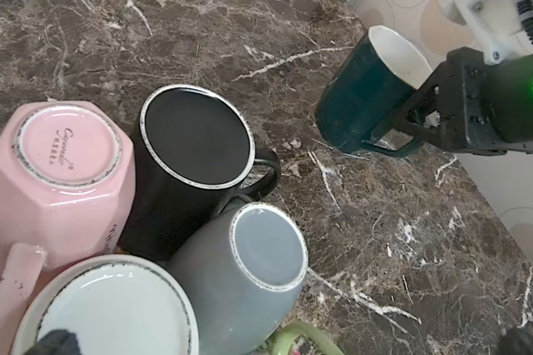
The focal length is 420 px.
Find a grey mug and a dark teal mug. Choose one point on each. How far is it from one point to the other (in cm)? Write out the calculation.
Grey mug: pixel (237, 267), depth ≈ 22.7 cm
Dark teal mug: pixel (384, 71), depth ≈ 37.1 cm
Gap across the image ≈ 15.9 cm
Depth gap = 37.1 − 22.7 = 14.4 cm
Total distance = √(gap across the image² + depth gap²) = √(15.9² + 14.4²) = 21.5 cm
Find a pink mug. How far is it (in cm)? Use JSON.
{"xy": [53, 173], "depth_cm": 19.7}
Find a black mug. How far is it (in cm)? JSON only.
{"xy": [196, 150], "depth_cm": 26.6}
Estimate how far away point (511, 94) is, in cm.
28.2
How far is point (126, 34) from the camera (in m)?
0.438
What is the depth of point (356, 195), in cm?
47.6
